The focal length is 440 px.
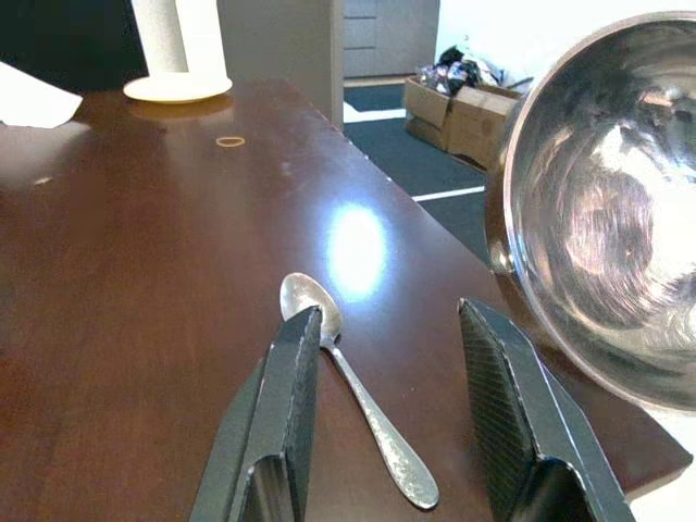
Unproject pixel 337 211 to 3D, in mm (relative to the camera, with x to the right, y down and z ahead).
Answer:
(-15, -50, 463)

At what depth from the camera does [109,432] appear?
242 mm

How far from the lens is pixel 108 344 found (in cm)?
29.8

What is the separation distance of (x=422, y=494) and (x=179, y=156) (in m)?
0.527

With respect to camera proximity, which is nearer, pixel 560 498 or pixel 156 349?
pixel 560 498

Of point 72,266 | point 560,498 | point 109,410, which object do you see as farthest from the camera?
point 72,266

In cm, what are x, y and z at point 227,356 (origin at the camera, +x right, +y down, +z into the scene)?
(-8.2, 6.4, 29.1)

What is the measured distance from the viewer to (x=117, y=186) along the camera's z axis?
51.0 cm

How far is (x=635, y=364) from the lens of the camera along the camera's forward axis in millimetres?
205

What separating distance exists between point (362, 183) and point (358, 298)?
0.723 feet

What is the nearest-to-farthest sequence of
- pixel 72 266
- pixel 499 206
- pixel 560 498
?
pixel 560 498
pixel 499 206
pixel 72 266

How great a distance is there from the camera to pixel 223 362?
28.7 centimetres

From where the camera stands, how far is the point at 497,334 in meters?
0.087

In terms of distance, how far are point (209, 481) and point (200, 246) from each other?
0.364 metres

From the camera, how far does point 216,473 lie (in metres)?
0.065

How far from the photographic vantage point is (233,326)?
1.035 feet

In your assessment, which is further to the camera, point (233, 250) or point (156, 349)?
point (233, 250)

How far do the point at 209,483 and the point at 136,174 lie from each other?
0.550 m

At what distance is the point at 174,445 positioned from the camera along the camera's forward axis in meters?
0.236

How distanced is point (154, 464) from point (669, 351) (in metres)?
0.261

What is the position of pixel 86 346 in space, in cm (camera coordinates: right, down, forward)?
(-17.9, 5.9, 29.5)

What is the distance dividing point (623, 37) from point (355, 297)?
228 mm

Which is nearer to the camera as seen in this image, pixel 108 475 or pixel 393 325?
pixel 108 475
